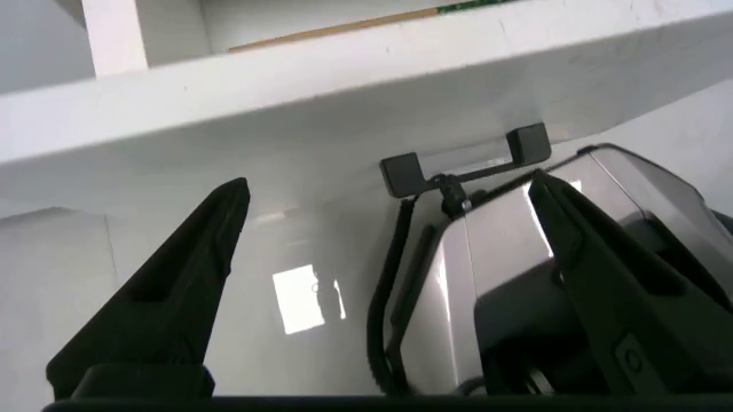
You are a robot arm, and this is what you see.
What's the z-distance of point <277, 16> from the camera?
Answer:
About 29.8 cm.
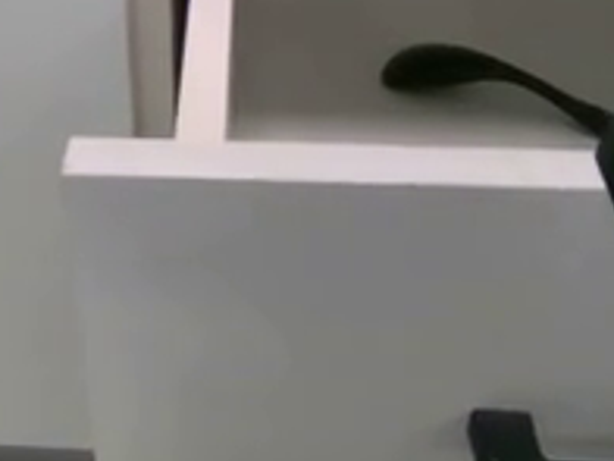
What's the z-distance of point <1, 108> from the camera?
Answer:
About 51.8 cm.
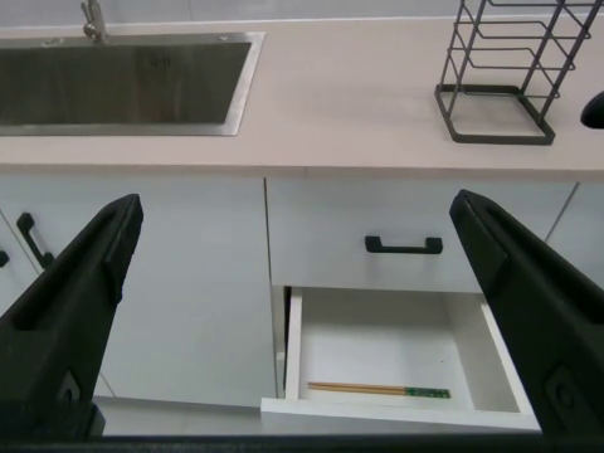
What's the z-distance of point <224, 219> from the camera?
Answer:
About 56.6 cm.
